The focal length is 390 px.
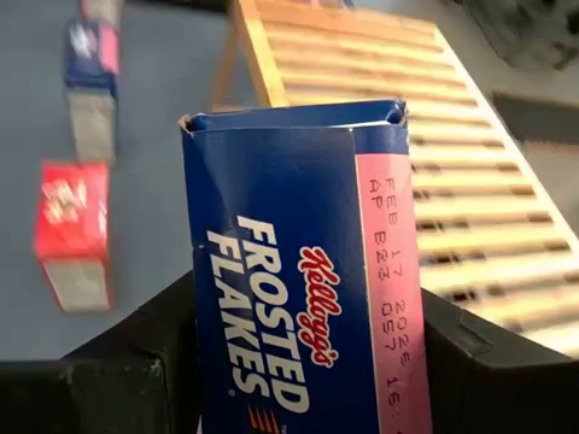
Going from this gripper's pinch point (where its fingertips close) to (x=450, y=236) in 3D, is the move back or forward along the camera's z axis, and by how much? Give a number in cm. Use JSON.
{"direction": "forward", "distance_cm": 18.9}

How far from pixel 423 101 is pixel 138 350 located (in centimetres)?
38.0

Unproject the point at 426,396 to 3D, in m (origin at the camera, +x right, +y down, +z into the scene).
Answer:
(0.024, 0.031, 0.070)

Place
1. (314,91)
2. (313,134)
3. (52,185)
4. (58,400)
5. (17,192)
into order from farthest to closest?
1. (17,192)
2. (314,91)
3. (52,185)
4. (313,134)
5. (58,400)

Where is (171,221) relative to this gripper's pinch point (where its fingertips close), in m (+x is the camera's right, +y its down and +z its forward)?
(-0.127, -0.013, 0.296)

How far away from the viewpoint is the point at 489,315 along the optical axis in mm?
274

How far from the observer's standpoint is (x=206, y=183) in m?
0.066

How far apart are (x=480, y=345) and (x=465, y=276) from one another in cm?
23.9

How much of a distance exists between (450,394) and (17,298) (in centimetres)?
36.3

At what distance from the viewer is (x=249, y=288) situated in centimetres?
6.5

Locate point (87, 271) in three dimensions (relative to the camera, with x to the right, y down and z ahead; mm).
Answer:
(-146, 40, 272)

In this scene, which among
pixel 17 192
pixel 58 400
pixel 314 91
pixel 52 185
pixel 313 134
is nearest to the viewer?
pixel 58 400

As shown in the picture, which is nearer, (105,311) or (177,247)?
(105,311)

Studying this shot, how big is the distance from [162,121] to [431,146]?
1.008 ft

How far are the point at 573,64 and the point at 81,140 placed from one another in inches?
159.16

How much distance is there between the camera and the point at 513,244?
0.321 meters

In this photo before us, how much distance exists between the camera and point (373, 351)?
0.212 ft

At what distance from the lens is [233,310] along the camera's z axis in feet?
0.218

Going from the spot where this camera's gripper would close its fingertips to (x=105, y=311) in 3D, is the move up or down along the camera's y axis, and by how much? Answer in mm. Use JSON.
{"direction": "down", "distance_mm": 67}

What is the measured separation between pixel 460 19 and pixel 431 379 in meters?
3.598

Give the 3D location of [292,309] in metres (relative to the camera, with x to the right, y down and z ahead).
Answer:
(0.000, 0.015, 0.064)

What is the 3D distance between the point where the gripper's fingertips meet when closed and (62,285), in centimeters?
24.3

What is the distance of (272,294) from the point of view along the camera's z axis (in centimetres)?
6.5

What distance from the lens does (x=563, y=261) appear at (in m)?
0.332

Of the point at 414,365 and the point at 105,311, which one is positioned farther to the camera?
the point at 105,311

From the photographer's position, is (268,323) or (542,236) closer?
(268,323)

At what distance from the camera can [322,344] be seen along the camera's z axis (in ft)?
0.211
